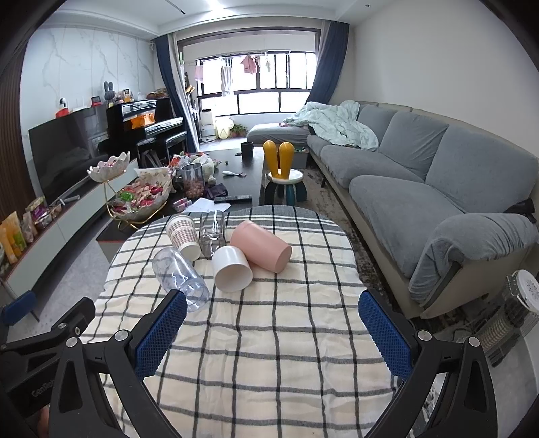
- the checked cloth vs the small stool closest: the checked cloth
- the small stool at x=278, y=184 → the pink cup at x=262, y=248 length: 1147 millimetres
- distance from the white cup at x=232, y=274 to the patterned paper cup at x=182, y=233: 159 millimetres
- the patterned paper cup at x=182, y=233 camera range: 411 millimetres
